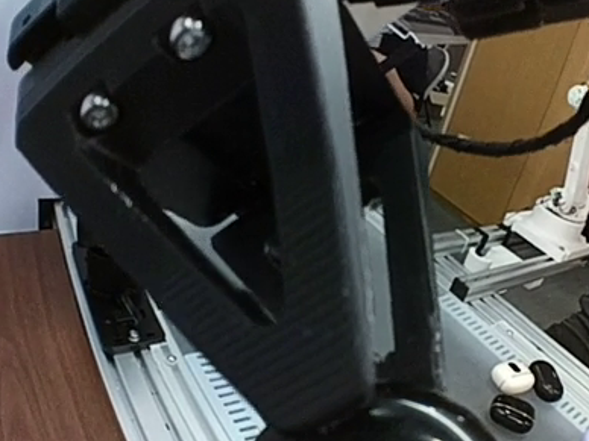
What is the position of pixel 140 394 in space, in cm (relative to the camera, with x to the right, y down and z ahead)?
(-15.0, 16.4, 45.6)

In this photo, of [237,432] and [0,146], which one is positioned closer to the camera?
[237,432]

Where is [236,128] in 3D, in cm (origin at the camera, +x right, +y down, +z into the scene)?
(-1.4, -2.2, 12.1)

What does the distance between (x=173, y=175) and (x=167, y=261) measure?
0.048 m

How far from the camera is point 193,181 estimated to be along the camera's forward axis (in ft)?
0.412

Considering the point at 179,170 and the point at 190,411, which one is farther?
the point at 190,411

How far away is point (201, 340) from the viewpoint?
73 millimetres

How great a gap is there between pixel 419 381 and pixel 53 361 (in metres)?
0.461

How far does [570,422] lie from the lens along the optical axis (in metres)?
0.516

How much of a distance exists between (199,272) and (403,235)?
5.9 cm

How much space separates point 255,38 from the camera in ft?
0.236

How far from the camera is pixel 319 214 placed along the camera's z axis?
67 mm

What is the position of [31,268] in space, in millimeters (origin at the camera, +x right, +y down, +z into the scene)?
(-326, 58, 574)

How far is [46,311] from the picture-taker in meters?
0.521

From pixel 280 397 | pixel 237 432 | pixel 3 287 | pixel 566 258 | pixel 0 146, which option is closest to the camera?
pixel 280 397

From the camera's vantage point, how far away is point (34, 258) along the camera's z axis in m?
0.594

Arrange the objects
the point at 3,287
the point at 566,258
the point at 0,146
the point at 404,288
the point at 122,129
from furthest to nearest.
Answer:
the point at 566,258, the point at 0,146, the point at 3,287, the point at 404,288, the point at 122,129

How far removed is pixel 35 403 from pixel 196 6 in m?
0.452

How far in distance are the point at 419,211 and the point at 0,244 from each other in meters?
0.636

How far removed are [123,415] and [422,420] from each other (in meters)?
0.429

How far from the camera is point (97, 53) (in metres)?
0.082

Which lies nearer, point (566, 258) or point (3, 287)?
point (3, 287)

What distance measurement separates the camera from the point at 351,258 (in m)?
0.066
